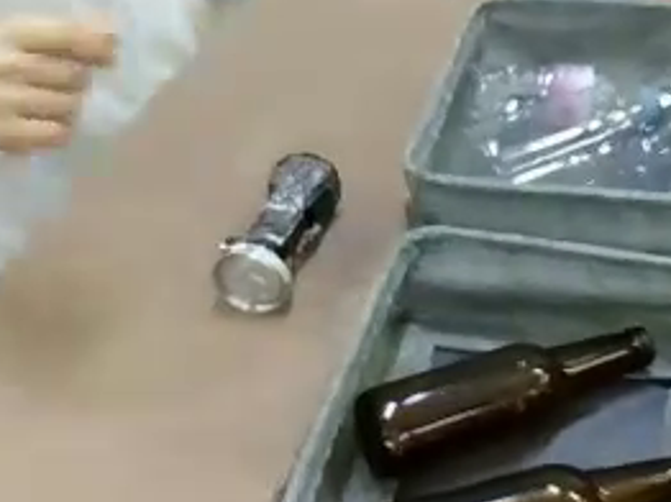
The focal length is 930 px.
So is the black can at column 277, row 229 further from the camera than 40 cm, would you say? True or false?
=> true
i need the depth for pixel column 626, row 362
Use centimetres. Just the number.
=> 55
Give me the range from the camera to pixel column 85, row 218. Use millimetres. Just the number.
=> 763
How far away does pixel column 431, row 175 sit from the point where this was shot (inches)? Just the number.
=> 24
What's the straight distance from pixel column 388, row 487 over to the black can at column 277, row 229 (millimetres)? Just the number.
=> 215
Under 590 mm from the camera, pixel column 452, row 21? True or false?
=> false
